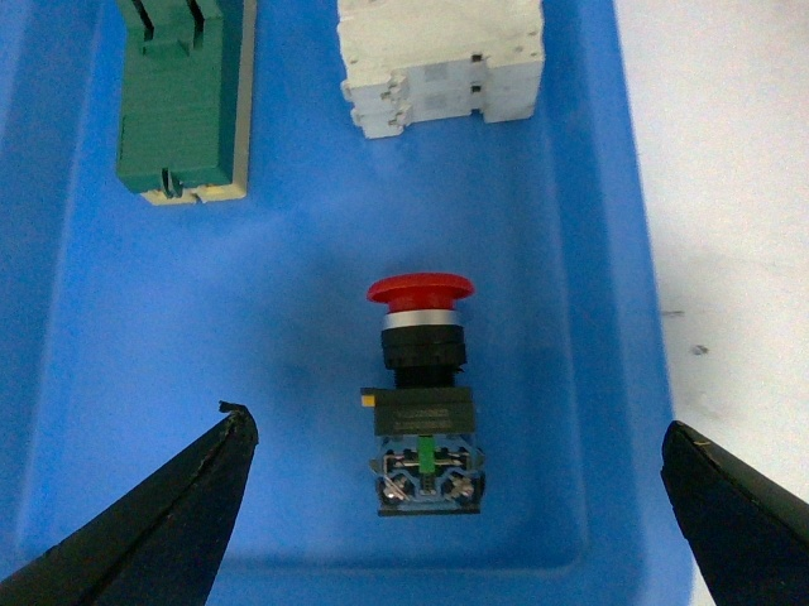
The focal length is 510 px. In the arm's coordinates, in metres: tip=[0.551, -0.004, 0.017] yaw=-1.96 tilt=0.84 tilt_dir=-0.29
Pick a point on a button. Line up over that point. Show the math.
Button: pixel (421, 393)
Where the gripper would land: (449, 435)
Gap right in the picture: about -0.008 m
Gap up in the picture: about 0.013 m
Picture right, in the arm's axes = (cos(yaw), sin(yaw)) = (cos(-1.96), sin(-1.96)) = (-0.379, -0.925)
Picture up, in the arm's axes = (-sin(yaw), cos(yaw)) = (0.925, -0.379)
Move = gap right * picture right + gap up * picture up = -0.008 * (-0.379, -0.925) + 0.013 * (0.925, -0.379) = (0.015, 0.002) m
New position = tip + move = (0.551, -0.004) + (0.015, 0.002) = (0.566, -0.002) m
Length of the move = sqrt(0.015^2 + 0.002^2) = 0.015 m
Already lined up (within 0.02 m)? 0.015 < 0.02, so yes
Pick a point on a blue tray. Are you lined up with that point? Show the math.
Blue tray: pixel (127, 354)
Where the gripper would land: (449, 435)
Gap right in the picture: about -0.131 m
Gap up in the picture: about 0.033 m
Picture right, in the arm's axes = (cos(yaw), sin(yaw)) = (cos(-1.96), sin(-1.96)) = (-0.379, -0.925)
Picture up, in the arm's axes = (-sin(yaw), cos(yaw)) = (0.925, -0.379)
Move = gap right * picture right + gap up * picture up = -0.131 * (-0.379, -0.925) + 0.033 * (0.925, -0.379) = (0.080, 0.109) m
New position = tip + move = (0.551, -0.004) + (0.080, 0.109) = (0.631, 0.105) m
Length of the move = sqrt(0.080^2 + 0.109^2) = 0.135 m
Lined up (within 0.02 m)? 0.135 >= 0.02, so no
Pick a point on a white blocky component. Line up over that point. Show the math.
White blocky component: pixel (443, 63)
Where the gripper would land: (449, 435)
Gap right in the picture: about -0.002 m
Gap up in the picture: about 0.128 m
Picture right, in the arm's axes = (cos(yaw), sin(yaw)) = (cos(-1.96), sin(-1.96)) = (-0.379, -0.925)
Picture up, in the arm's axes = (-sin(yaw), cos(yaw)) = (0.925, -0.379)
Move = gap right * picture right + gap up * picture up = -0.002 * (-0.379, -0.925) + 0.128 * (0.925, -0.379) = (0.119, -0.047) m
New position = tip + move = (0.551, -0.004) + (0.119, -0.047) = (0.670, -0.051) m
Length of the move = sqrt(0.119^2 + (-0.047)^2) = 0.128 m
Already lined up (within 0.02 m)? 0.128 >= 0.02, so no
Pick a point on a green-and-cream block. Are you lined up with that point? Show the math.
Green-and-cream block: pixel (183, 100)
Where the gripper would land: (449, 435)
Gap right in the picture: about -0.102 m
Gap up in the picture: about 0.124 m
Picture right, in the arm's axes = (cos(yaw), sin(yaw)) = (cos(-1.96), sin(-1.96)) = (-0.379, -0.925)
Picture up, in the arm's axes = (-sin(yaw), cos(yaw)) = (0.925, -0.379)
Move = gap right * picture right + gap up * picture up = -0.102 * (-0.379, -0.925) + 0.124 * (0.925, -0.379) = (0.153, 0.047) m
New position = tip + move = (0.551, -0.004) + (0.153, 0.047) = (0.704, 0.043) m
Length of the move = sqrt(0.153^2 + 0.047^2) = 0.160 m
Lined up (within 0.02 m)? 0.160 >= 0.02, so no
